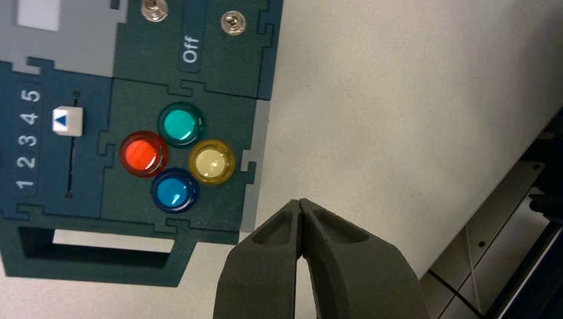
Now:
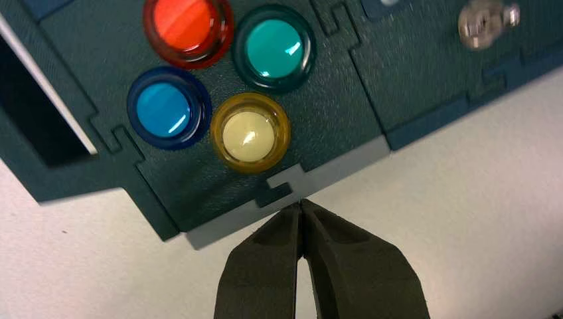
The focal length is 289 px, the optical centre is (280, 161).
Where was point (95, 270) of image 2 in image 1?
[39, 300]
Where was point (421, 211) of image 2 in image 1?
hidden
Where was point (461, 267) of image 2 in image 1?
hidden
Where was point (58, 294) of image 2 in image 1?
out of view
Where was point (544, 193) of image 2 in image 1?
[380, 182]
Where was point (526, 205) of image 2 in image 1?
[371, 193]
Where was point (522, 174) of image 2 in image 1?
[360, 170]
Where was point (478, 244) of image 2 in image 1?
hidden
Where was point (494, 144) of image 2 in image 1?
[333, 152]
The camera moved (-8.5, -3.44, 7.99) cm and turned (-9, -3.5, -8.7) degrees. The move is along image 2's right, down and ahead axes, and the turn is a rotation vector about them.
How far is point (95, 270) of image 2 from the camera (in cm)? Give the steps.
Match in image 1: (39, 300)
Lens distortion: small
With the camera's turn undone = (39, 300) rotated by (9, 3.5, 8.7) degrees = (65, 210)
Parallax in y = 210 - 270 = -60 px
Pixels from centre = 210 - 161 = 49 px
Depth = (focal length × move down - pixels from centre × move ahead) / parallax = (289 × (-3.44) - 49 × 7.99) / (-60) = (-994.16 - 391.51) / (-60) = -1385.67 / (-60) = 23.1 cm
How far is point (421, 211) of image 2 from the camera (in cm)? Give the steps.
Match in image 1: hidden, so can't triangulate
Depth by eye ≈ 23.1 cm
